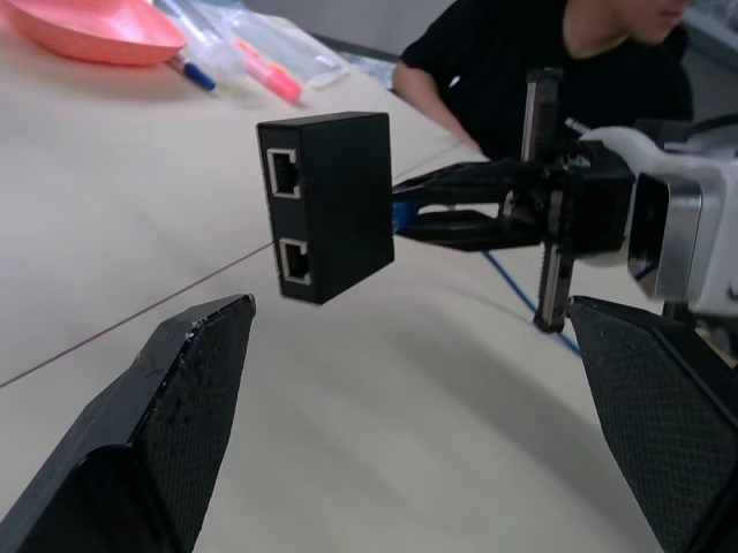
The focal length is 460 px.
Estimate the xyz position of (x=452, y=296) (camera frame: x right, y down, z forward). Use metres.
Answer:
(0.061, 0.013, 0.337)

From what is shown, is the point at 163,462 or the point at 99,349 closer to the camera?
the point at 163,462

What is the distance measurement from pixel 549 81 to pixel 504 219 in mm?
63

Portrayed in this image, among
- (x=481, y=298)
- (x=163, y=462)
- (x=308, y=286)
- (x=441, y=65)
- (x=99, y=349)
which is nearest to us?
(x=163, y=462)

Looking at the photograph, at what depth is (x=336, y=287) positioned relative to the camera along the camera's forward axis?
151 mm

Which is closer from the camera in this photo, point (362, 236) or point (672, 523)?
point (672, 523)

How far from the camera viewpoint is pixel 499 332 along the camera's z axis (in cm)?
33.2

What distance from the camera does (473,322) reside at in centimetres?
32.6

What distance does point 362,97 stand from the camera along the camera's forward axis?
0.63m

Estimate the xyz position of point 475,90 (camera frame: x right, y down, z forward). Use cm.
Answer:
(19.5, -34.8, 83.4)

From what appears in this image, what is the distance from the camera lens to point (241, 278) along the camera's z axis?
0.26 metres

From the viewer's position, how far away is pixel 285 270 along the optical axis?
14.6cm

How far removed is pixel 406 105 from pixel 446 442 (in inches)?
24.78

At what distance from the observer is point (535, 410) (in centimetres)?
28.4

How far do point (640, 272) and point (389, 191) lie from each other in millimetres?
94

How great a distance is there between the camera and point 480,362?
29.5 cm

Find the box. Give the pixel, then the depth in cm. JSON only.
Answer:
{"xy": [330, 202], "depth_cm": 13.9}

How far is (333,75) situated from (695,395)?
0.65 meters
